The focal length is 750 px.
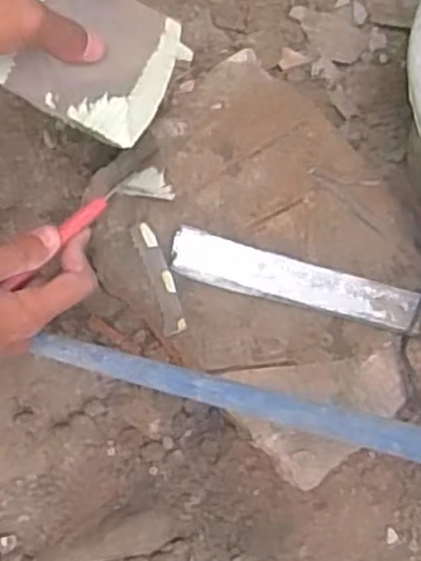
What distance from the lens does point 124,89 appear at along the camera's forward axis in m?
0.461

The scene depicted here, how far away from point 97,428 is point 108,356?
0.119 m

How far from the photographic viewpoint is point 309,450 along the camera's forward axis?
0.526m

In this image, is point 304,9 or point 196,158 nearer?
point 196,158

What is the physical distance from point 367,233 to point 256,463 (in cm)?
19.6

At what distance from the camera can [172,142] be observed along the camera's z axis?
0.551m

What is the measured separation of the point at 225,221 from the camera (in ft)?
1.806

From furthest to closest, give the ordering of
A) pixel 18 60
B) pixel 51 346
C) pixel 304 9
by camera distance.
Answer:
pixel 304 9 > pixel 51 346 > pixel 18 60

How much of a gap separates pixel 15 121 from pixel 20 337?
8.86 inches

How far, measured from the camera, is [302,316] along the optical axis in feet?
1.792

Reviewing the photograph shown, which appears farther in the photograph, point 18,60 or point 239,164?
point 239,164

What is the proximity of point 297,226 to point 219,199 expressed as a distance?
0.061 metres

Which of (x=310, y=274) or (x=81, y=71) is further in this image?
(x=310, y=274)

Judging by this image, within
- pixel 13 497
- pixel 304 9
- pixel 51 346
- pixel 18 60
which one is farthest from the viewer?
pixel 304 9

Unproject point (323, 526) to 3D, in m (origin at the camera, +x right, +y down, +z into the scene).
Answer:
(0.086, 0.190, 0.594)

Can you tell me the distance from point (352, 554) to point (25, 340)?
309 mm

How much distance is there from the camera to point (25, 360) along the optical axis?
583 mm

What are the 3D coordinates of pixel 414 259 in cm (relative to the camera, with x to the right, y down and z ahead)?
(15.0, -1.6, 57.1)

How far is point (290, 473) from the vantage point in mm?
532

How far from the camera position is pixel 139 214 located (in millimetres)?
536

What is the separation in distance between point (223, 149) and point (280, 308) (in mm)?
125

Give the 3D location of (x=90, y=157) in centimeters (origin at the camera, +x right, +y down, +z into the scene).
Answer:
(-9.9, -10.2, 61.3)

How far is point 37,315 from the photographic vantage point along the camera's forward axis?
0.469 meters
